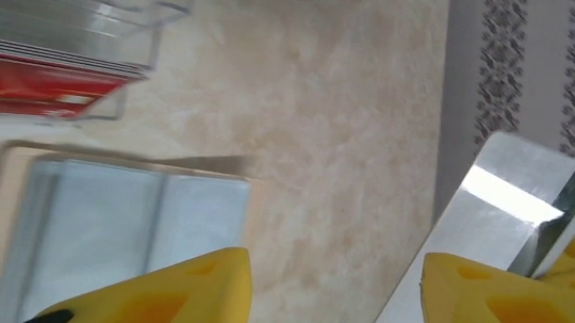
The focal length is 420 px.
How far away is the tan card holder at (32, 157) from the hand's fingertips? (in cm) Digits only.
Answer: 17.8
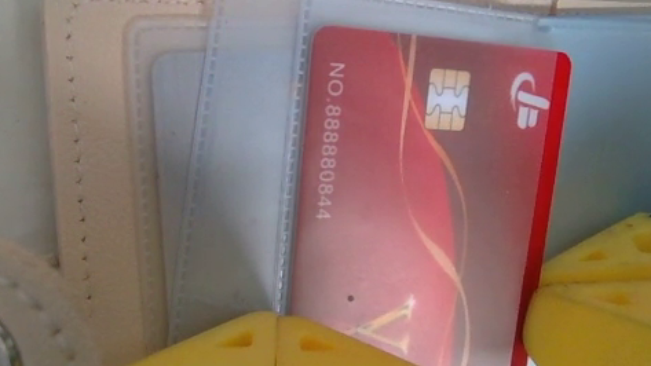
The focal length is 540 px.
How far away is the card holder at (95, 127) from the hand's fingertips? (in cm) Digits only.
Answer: 4.8
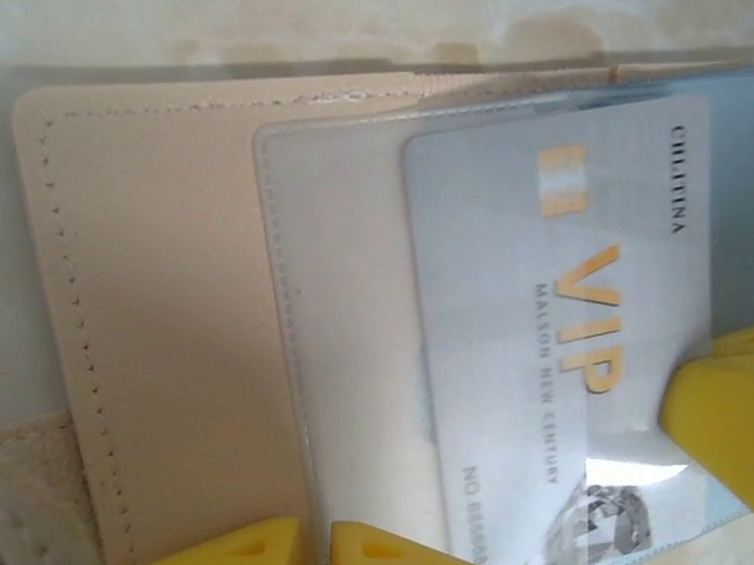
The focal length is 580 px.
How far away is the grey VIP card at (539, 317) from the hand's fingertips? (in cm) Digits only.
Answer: 5.5
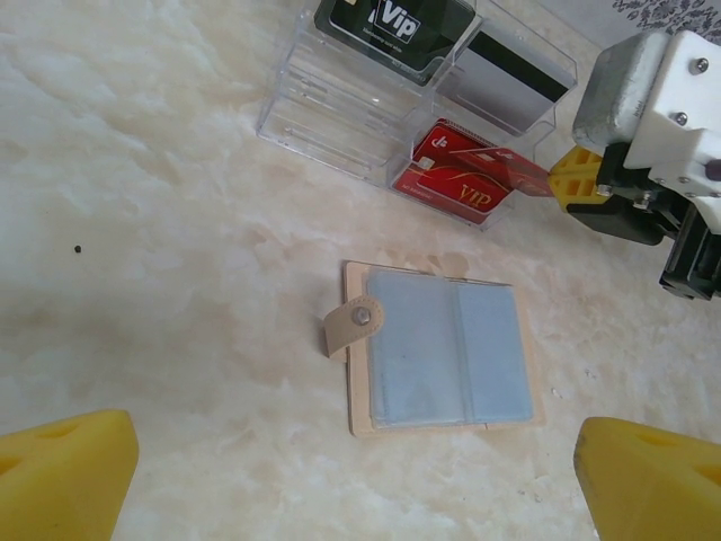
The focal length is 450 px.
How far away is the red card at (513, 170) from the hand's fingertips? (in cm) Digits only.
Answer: 27.2
